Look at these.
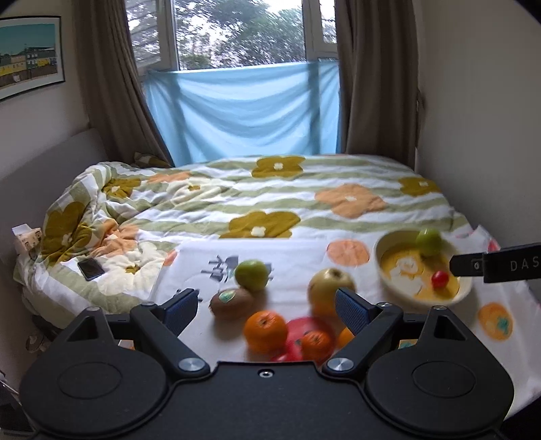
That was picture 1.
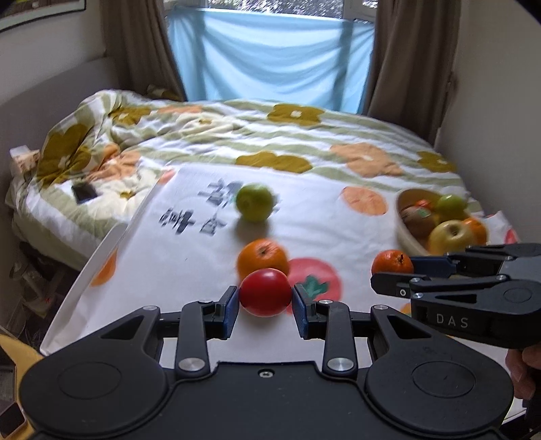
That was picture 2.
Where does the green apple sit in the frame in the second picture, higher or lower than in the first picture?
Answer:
higher
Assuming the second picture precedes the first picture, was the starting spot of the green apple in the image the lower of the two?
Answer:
no
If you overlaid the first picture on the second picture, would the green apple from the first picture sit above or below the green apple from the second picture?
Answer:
below
